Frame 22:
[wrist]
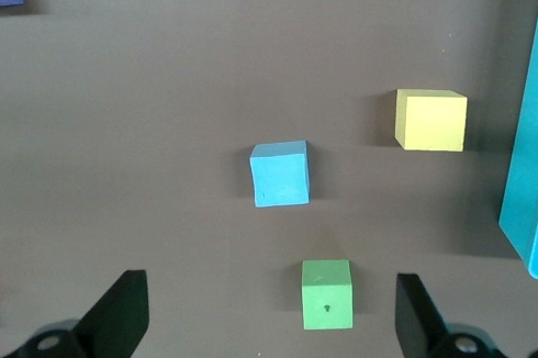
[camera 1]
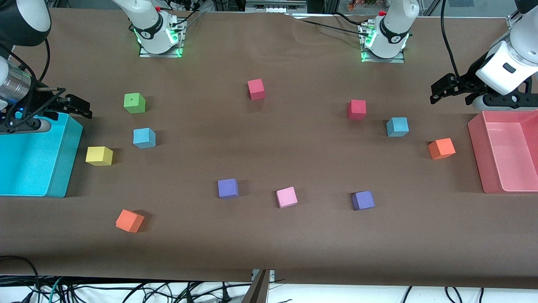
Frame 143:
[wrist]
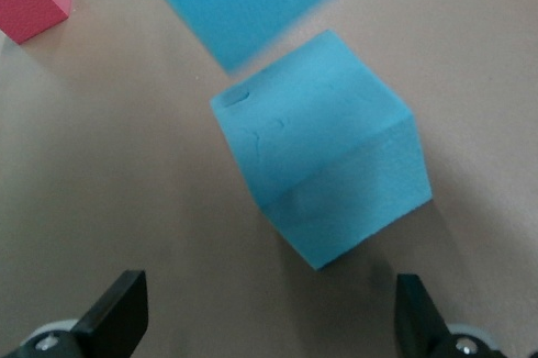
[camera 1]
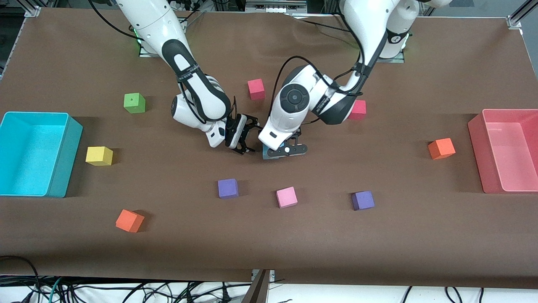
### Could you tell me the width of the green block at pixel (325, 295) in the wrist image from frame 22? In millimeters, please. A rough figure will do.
approximately 62 mm

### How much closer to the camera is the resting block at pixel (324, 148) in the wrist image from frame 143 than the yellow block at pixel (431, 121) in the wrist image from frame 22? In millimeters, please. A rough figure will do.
314 mm

